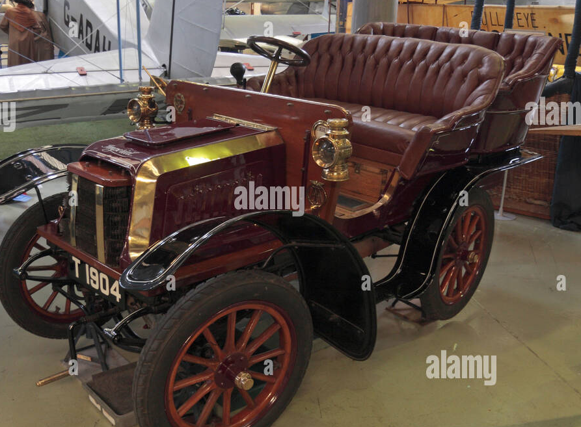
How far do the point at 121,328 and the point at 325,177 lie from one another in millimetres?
1036

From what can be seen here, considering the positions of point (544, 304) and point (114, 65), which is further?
point (114, 65)

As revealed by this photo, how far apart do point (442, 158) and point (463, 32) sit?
5.39ft

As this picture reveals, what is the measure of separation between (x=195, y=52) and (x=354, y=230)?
4936 mm

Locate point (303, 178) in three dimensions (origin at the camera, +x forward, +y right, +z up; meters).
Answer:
(2.74, 0.06, 0.16)

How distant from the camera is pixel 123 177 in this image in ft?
7.85

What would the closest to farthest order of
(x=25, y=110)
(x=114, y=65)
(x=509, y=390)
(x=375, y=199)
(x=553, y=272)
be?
1. (x=509, y=390)
2. (x=375, y=199)
3. (x=553, y=272)
4. (x=25, y=110)
5. (x=114, y=65)

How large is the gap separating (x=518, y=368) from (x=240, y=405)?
1.56m

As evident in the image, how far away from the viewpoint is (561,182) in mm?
5415

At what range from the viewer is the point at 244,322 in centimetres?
286

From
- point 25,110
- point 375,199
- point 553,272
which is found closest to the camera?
point 375,199

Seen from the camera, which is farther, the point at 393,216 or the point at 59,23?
the point at 59,23

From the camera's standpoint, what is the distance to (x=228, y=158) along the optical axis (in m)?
2.56

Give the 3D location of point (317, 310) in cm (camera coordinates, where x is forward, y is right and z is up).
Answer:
(279, 12, -46)

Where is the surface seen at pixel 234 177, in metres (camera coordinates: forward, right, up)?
(2.61, -0.25, 0.16)

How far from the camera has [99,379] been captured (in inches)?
107

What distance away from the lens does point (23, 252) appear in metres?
2.97

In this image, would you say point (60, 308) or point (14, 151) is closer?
point (60, 308)

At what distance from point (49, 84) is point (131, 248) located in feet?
14.8

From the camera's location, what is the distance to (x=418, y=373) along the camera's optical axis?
3.10m

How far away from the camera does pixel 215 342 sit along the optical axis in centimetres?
226

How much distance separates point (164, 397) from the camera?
2103 mm

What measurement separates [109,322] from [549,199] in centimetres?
414
